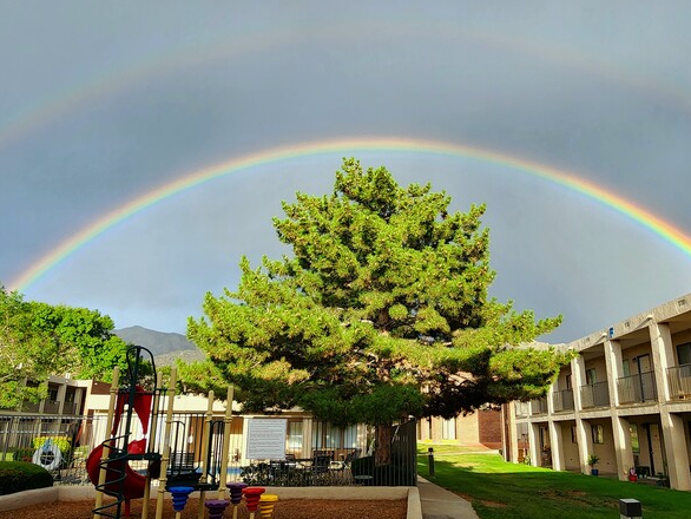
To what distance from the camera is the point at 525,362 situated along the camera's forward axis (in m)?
14.9

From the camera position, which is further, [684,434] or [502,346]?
[684,434]

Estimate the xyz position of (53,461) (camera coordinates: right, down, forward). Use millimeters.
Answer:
(-9345, 6533, 17755)

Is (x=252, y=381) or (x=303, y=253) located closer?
(x=252, y=381)

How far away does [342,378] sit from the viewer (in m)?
15.5

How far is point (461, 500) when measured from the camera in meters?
13.6

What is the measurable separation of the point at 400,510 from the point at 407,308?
25.1ft

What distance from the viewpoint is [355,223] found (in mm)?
16989

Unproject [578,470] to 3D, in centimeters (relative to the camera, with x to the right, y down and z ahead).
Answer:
(1290, 1167, 2845)

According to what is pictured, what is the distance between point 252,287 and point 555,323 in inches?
361

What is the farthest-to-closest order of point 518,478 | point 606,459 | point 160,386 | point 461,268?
point 606,459
point 518,478
point 461,268
point 160,386

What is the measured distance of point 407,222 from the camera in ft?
56.6

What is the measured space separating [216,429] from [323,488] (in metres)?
8.87

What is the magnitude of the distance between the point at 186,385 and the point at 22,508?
6679mm

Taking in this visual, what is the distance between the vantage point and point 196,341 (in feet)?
49.7

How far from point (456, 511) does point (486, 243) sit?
29.3 feet

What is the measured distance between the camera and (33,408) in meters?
50.1

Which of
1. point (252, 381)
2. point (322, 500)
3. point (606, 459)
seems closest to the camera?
point (322, 500)

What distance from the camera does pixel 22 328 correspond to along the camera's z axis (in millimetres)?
36659

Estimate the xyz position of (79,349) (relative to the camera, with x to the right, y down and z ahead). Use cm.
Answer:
(-2694, 928, 5642)

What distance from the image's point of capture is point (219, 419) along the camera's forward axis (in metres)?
12.4

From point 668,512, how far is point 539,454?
71.1ft

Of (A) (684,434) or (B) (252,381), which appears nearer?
(B) (252,381)
